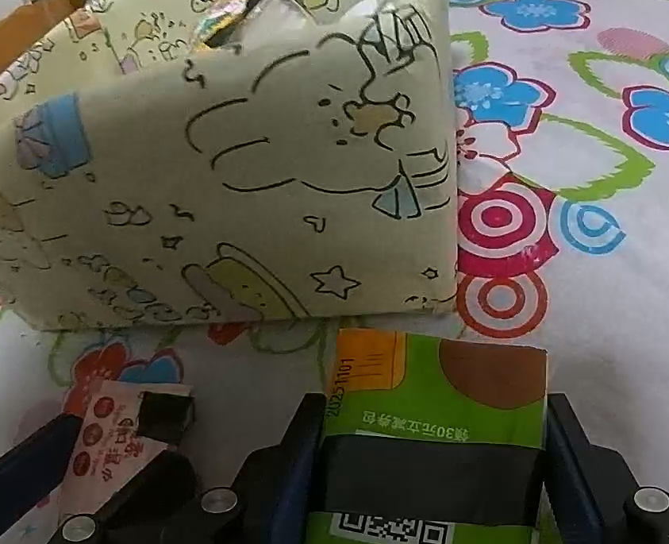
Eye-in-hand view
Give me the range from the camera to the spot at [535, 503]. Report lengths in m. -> 0.08
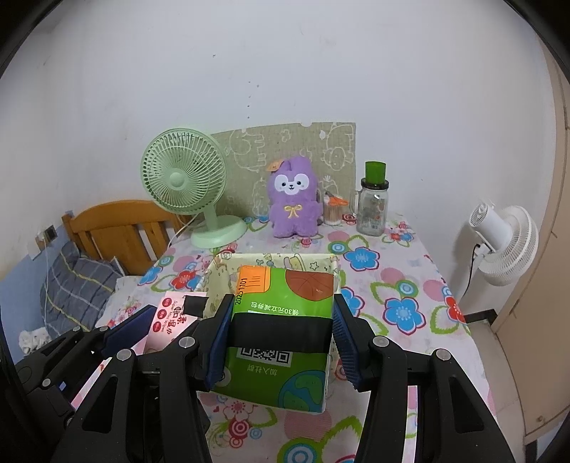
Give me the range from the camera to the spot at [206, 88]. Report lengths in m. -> 0.50
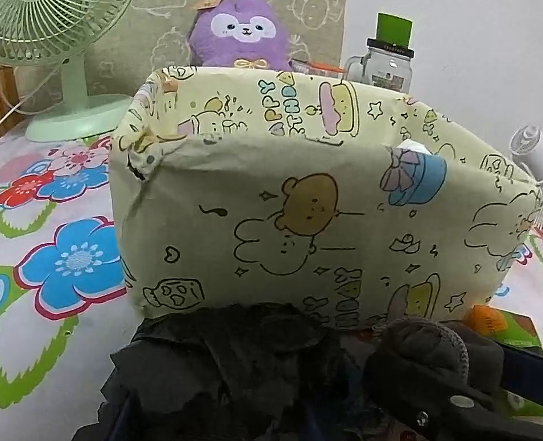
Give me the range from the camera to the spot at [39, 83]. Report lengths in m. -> 0.47
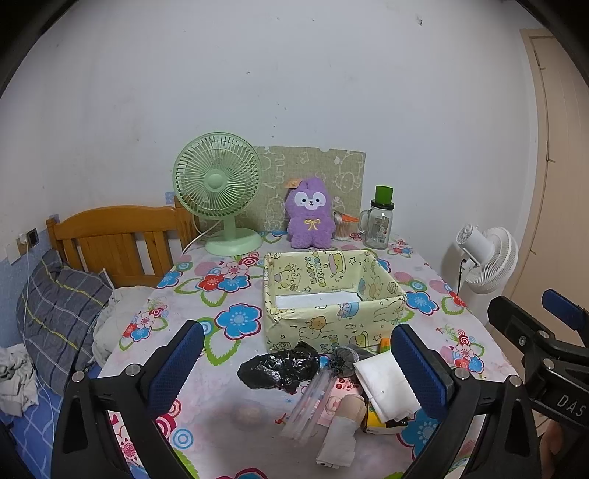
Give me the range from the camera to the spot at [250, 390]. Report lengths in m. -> 0.26
